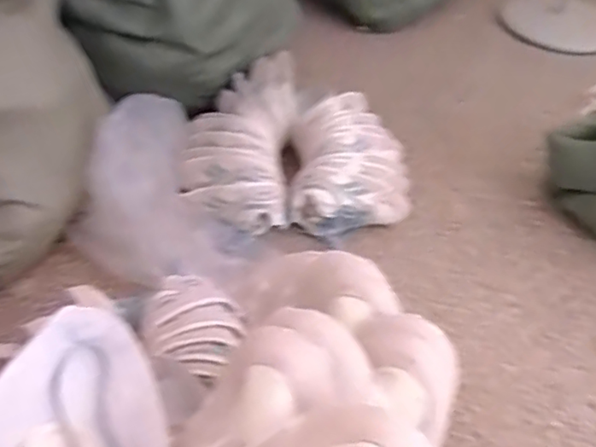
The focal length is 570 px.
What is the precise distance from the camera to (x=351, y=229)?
3.711ft

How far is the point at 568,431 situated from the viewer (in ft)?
2.983

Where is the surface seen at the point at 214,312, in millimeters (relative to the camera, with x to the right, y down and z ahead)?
(-125, 134, 857)

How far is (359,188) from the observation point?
110.4cm

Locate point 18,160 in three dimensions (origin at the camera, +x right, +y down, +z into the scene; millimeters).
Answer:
(-471, -106, 962)

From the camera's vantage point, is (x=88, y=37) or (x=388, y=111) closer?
(x=88, y=37)

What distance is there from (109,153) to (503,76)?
3.588 ft

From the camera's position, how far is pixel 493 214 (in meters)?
1.232

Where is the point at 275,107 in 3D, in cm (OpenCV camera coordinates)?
(-4.7, -24.2, 119.5)

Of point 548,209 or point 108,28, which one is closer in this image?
point 108,28

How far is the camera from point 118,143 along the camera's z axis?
1.025m

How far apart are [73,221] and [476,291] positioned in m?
0.789

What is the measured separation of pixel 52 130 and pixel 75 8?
0.925ft

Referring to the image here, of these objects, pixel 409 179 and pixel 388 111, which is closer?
pixel 409 179

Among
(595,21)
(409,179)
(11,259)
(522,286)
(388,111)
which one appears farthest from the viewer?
(595,21)

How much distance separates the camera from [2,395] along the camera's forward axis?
0.343 metres

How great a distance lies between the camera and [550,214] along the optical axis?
1246mm

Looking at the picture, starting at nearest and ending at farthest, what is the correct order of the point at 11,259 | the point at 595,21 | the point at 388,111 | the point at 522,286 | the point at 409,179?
the point at 11,259, the point at 522,286, the point at 409,179, the point at 388,111, the point at 595,21

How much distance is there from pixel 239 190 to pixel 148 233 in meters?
0.238

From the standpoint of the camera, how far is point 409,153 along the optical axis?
1325 mm

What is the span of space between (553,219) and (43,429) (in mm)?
1131

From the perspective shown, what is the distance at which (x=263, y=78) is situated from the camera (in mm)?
1288

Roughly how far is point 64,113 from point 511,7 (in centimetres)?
138.9
